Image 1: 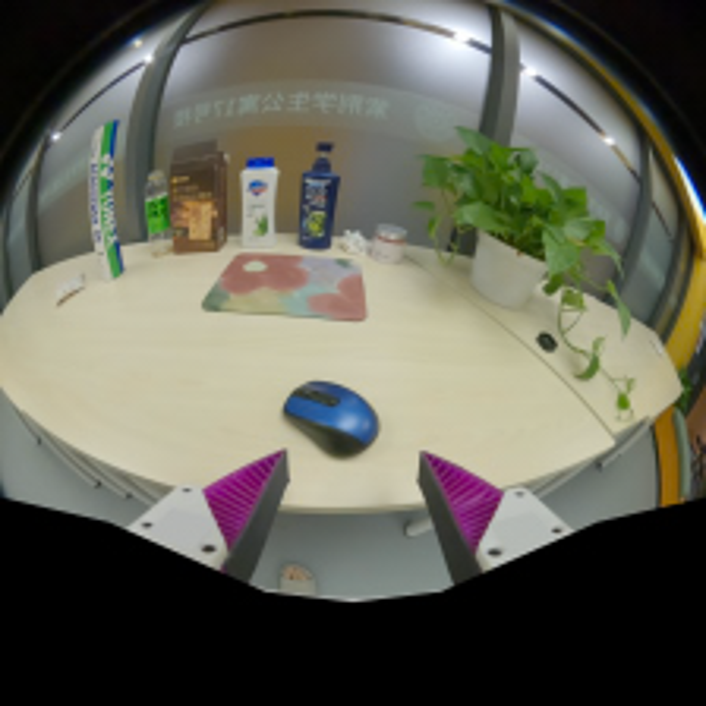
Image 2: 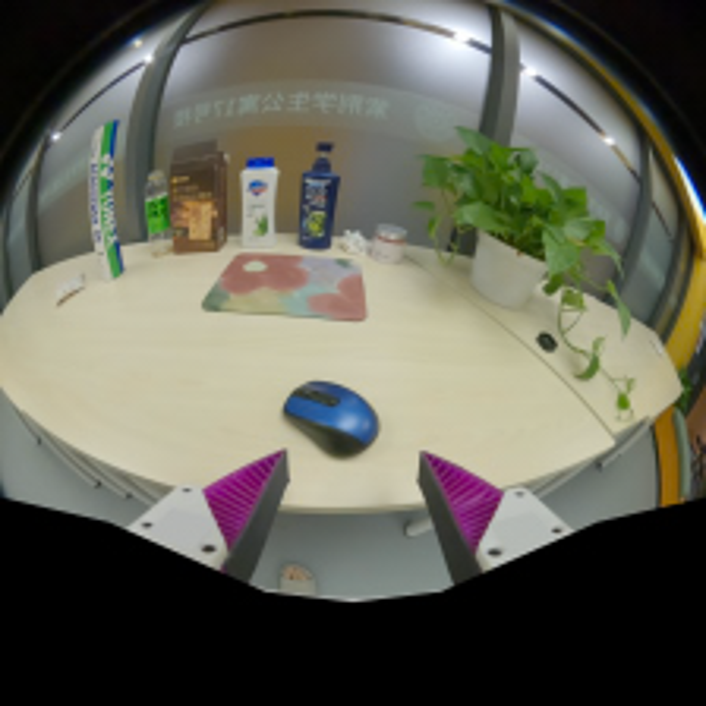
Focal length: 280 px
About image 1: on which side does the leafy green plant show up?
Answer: Right
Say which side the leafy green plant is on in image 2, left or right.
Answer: Right
